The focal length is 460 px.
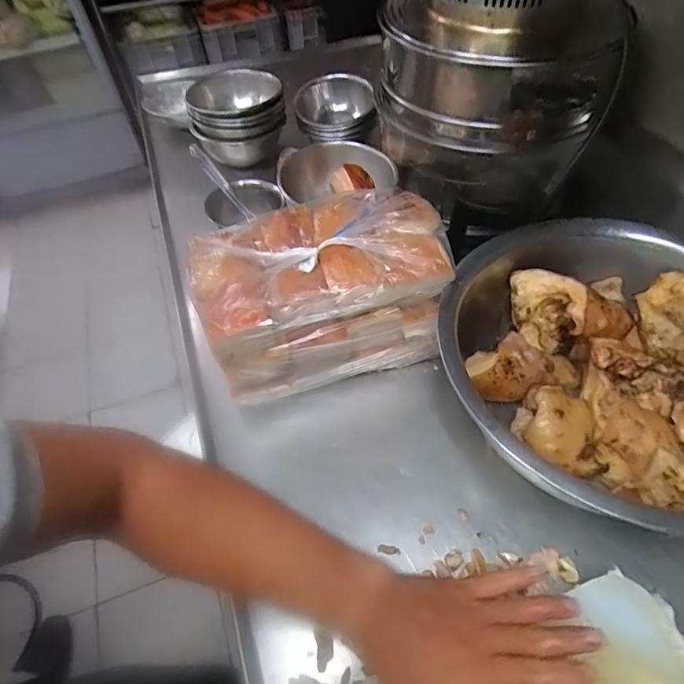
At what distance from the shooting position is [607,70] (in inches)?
20.60

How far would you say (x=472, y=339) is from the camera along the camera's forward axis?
687 mm

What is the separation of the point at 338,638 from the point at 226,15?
2.29m

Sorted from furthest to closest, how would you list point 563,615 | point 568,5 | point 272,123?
point 272,123 > point 568,5 > point 563,615

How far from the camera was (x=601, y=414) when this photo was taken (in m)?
0.53

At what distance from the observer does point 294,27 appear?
2.00 meters

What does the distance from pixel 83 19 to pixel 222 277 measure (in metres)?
1.79

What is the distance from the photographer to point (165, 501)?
318 millimetres

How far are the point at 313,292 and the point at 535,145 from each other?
1.267 ft

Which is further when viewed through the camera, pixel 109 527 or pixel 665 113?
pixel 665 113

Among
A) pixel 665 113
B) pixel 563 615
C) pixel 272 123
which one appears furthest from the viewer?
pixel 272 123

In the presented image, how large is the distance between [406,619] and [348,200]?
45.2 centimetres

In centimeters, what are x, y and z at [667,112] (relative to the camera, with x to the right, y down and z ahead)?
(43.1, -30.4, 61.5)

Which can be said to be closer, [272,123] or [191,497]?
[191,497]

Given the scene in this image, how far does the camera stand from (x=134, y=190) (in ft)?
6.90

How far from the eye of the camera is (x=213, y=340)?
498mm

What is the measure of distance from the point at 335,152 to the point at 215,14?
1.73 metres

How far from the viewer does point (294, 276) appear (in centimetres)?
51.4

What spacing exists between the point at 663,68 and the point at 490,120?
231 mm

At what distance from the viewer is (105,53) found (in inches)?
67.41

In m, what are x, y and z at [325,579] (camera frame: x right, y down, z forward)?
(-0.013, 0.179, 0.349)

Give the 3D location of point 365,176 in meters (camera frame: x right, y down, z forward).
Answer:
(0.035, -0.253, 0.710)

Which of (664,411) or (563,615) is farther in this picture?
(664,411)
